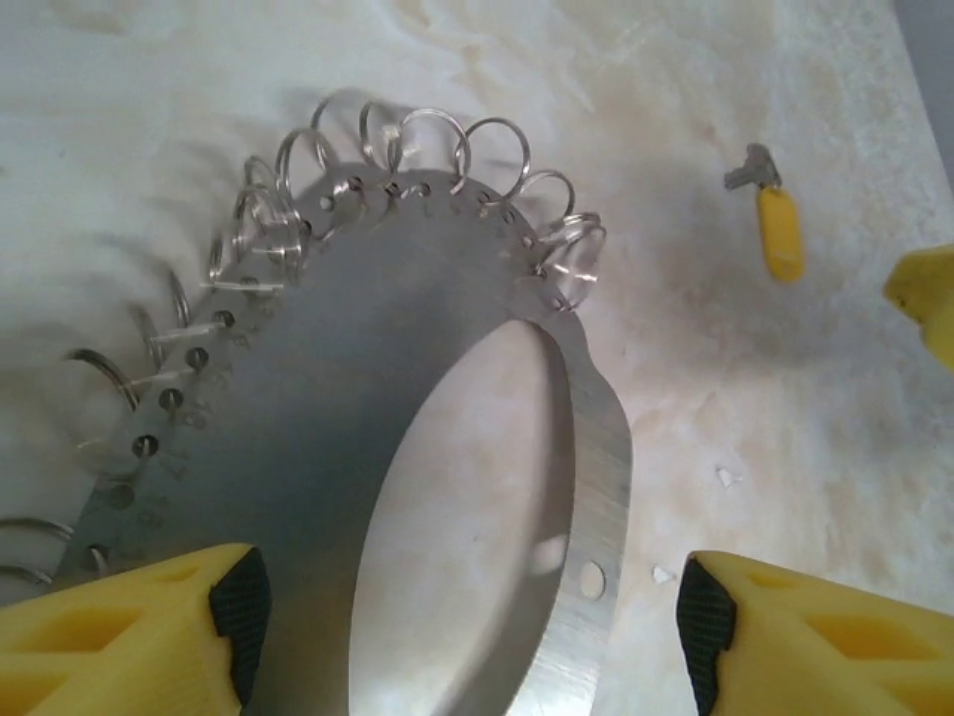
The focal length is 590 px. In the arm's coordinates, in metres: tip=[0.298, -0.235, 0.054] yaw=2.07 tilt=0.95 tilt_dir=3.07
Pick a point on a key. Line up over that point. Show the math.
Key: pixel (780, 231)
Going straight down, the gripper lands at: (356, 568)
Gap right in the image ≈ 0.199 m
Gap up in the image ≈ 0.144 m
Image right, in the arm's axes = (cos(yaw), sin(yaw)) = (cos(2.07), sin(2.07)) = (-0.479, 0.878)
Image up, in the arm's axes = (-sin(yaw), cos(yaw)) = (-0.878, -0.479)
Move = gap right * image right + gap up * image up = 0.199 * (-0.479, 0.878) + 0.144 * (-0.878, -0.479) = (-0.222, 0.106) m
Target = tip + move = (0.298, -0.235) + (-0.222, 0.106) = (0.076, -0.129) m
Distance to move = sqrt((-0.222)^2 + 0.106^2) = 0.246 m
Lined up to begin with (within 0.02 m)? 0.246 >= 0.02, so no
